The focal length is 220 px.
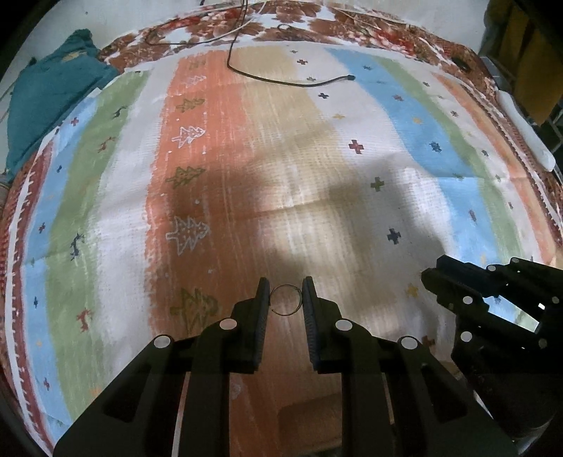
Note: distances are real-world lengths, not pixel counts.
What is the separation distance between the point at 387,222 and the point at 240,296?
152mm

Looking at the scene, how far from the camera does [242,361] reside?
0.199ft

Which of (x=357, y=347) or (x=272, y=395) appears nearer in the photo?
(x=357, y=347)

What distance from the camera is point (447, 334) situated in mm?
153

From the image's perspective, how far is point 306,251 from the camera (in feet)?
0.597

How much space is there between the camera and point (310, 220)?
191 mm

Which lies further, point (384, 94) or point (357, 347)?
point (384, 94)

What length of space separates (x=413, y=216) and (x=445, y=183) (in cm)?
7.7

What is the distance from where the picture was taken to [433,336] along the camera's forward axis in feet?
0.505

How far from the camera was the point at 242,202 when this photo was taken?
0.192 metres

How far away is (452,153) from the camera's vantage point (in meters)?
0.245

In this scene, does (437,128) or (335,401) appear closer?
(335,401)

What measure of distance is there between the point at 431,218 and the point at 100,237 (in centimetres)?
35.2

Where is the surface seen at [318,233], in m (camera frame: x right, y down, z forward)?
(0.029, 0.001, 0.188)

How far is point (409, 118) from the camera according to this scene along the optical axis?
26.5cm

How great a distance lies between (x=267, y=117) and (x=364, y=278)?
21.0cm

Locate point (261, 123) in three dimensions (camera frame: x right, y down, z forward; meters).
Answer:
(-0.028, -0.128, 0.233)

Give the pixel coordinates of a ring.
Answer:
(286, 300)
